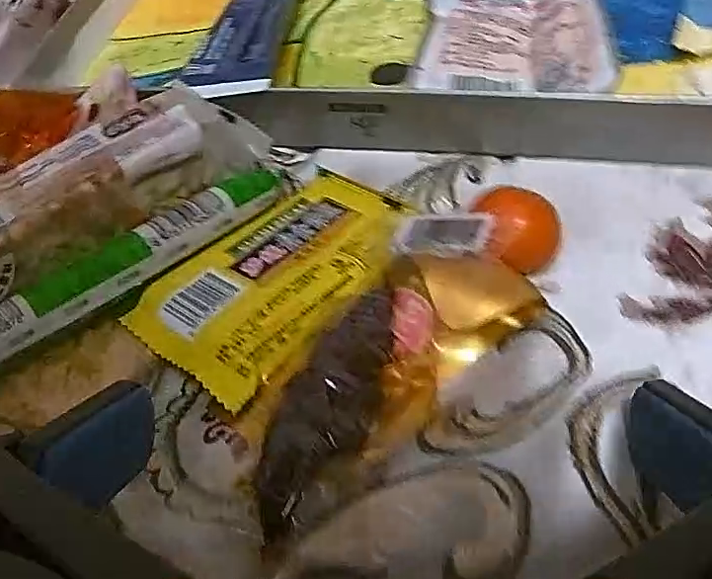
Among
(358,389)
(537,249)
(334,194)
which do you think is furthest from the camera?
(334,194)

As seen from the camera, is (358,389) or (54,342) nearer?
(358,389)

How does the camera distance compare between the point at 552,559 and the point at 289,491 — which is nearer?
the point at 552,559

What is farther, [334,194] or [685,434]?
[334,194]

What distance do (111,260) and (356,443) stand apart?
99 mm

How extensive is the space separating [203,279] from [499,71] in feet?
0.533

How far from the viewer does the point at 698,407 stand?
0.110 meters

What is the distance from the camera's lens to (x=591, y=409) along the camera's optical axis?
0.159m

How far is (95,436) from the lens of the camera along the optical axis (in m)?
0.111

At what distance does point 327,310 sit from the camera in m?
0.224

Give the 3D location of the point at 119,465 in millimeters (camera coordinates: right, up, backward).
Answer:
(-39, -30, -117)

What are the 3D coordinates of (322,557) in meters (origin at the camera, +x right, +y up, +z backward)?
(-0.008, -0.058, -0.153)

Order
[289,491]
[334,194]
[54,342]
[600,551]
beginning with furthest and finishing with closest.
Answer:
[334,194] → [54,342] → [289,491] → [600,551]

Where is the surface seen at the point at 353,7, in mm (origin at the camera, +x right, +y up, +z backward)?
(-2, 150, -375)

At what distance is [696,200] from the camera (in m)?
0.254

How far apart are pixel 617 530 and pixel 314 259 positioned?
0.451 ft

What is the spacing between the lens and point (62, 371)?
20.7 centimetres

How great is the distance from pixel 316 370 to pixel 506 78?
0.177 metres

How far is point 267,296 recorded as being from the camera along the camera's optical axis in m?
0.227

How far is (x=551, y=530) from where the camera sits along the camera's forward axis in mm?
137

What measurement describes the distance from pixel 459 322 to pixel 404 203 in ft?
0.256

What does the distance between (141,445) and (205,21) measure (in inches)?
12.68

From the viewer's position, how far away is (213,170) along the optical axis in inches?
9.75
